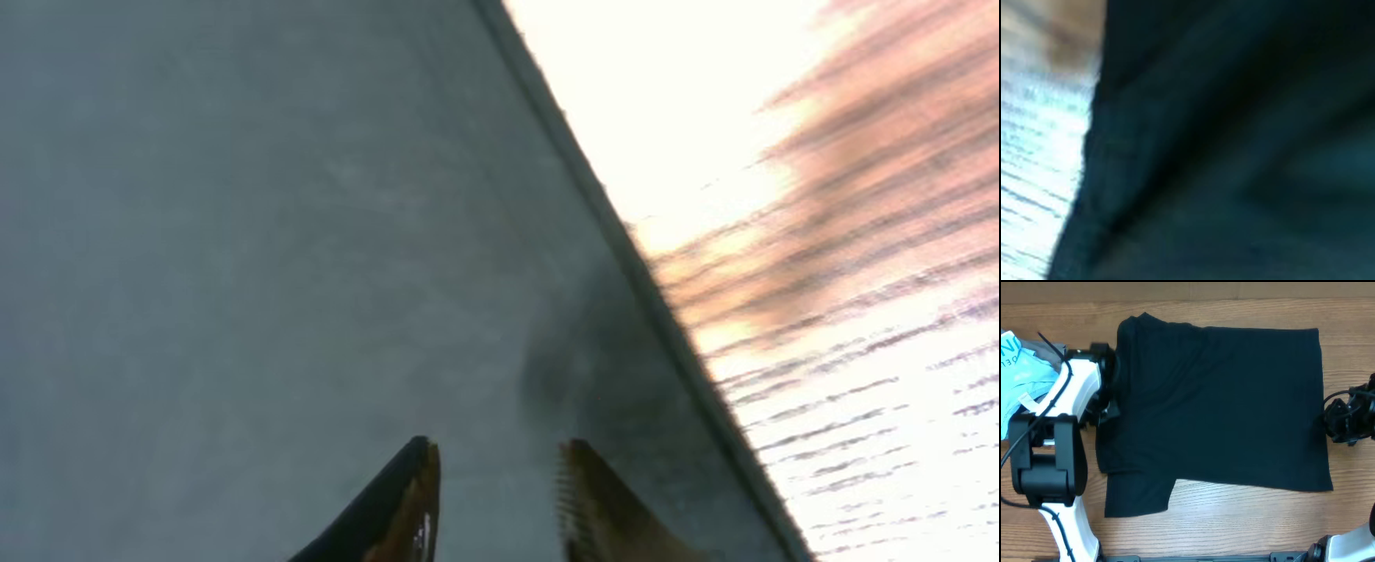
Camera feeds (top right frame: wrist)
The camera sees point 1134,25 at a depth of 4 inches.
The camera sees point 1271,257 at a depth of 5 inches.
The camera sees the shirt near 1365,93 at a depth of 4 inches.
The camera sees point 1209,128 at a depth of 5 inches.
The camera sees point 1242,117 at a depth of 5 inches.
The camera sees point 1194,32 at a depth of 4 inches.
